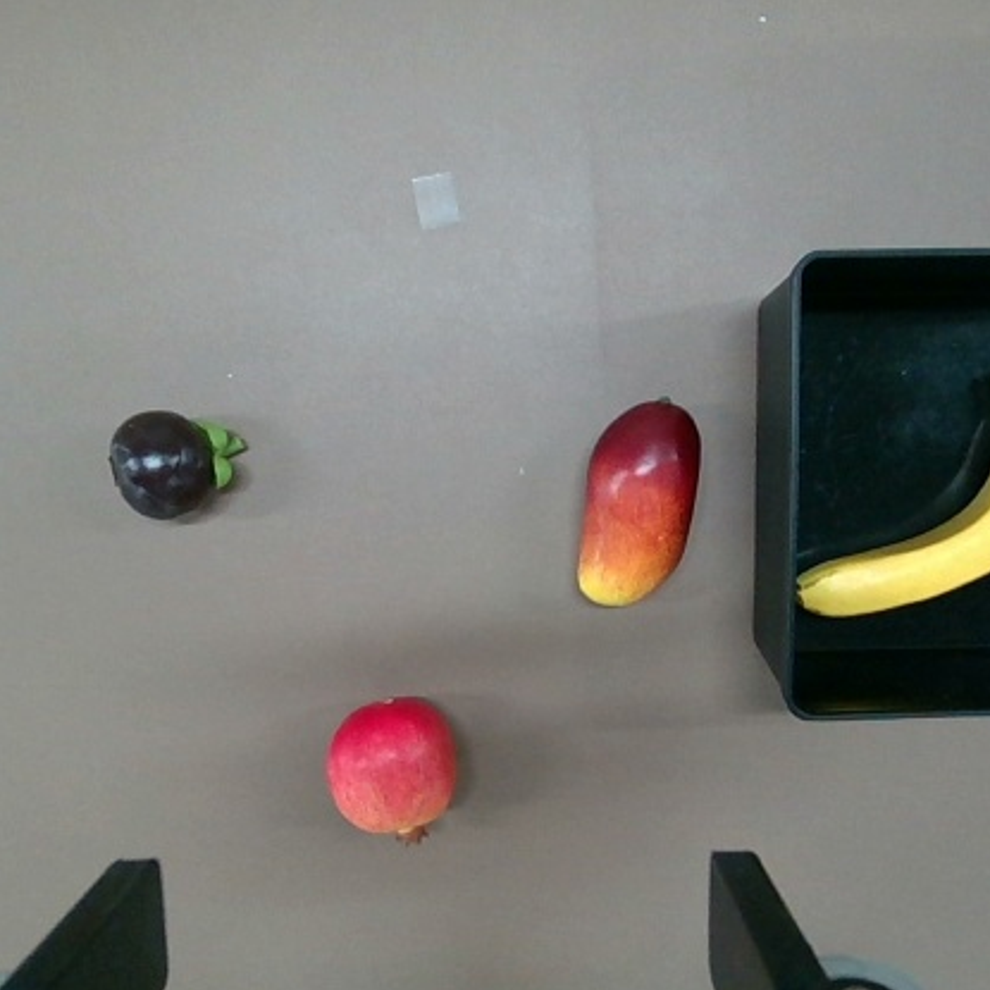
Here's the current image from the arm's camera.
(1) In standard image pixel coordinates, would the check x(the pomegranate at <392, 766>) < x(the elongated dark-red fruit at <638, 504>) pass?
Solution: Yes
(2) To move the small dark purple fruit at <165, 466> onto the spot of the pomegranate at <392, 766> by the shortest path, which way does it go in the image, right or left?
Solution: Right
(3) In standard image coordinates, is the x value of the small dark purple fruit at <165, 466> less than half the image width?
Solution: Yes
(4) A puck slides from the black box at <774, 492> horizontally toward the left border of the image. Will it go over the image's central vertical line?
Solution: Yes
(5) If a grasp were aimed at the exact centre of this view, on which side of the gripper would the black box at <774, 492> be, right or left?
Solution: Right
